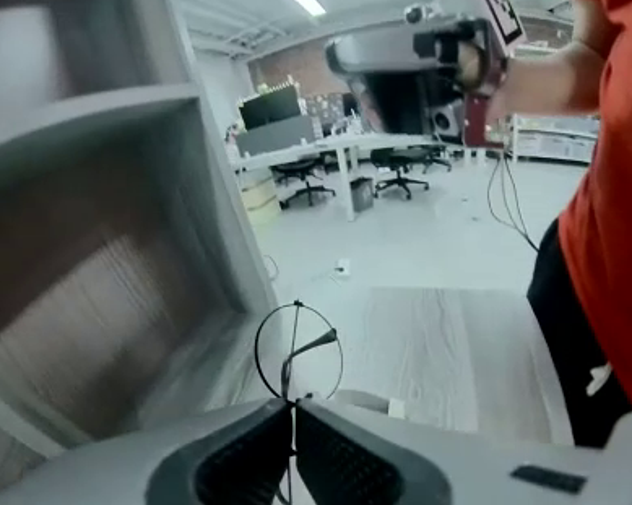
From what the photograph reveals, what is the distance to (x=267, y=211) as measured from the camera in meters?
2.706

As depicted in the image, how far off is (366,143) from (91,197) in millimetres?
1753

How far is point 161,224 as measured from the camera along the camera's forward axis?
27.8cm

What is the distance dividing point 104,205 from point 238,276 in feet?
0.593

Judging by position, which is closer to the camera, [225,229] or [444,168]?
[225,229]

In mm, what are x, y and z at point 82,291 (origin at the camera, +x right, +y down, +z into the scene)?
(-240, 36, 185)

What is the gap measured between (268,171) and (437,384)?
2749 mm

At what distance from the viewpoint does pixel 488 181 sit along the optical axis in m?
2.326

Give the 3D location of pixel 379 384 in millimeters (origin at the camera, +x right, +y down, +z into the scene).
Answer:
(61, 121, 208)

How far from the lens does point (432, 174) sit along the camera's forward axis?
273.7cm

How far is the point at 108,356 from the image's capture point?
0.200 meters

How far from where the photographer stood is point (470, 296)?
0.278 metres

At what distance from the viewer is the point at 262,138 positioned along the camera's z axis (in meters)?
2.112

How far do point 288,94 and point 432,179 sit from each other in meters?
1.739

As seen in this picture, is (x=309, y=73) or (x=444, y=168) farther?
(x=309, y=73)

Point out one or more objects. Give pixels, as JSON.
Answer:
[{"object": "glasses", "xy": [294, 353]}, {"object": "case", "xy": [374, 405]}]

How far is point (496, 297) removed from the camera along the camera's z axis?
26.5cm

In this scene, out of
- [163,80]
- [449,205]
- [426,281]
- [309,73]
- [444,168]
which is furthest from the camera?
[309,73]
